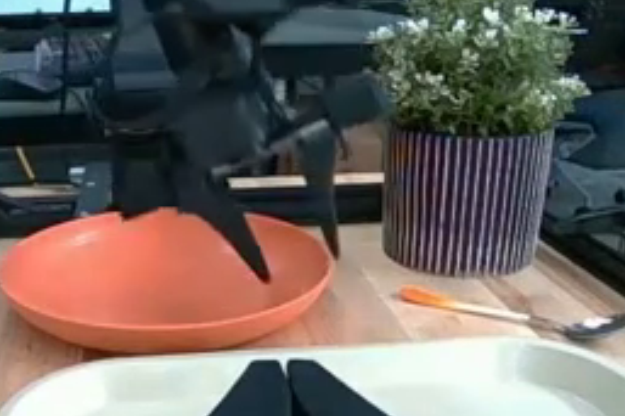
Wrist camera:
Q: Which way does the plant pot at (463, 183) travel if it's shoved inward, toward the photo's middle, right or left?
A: left
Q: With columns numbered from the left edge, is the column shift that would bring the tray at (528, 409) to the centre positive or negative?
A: negative
